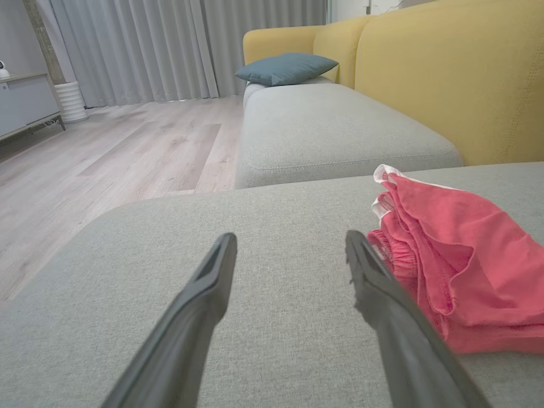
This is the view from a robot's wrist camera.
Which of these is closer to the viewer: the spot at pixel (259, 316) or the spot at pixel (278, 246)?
the spot at pixel (259, 316)
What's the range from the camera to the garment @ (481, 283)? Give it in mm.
roughly 181 mm
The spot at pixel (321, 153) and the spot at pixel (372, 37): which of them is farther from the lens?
the spot at pixel (372, 37)
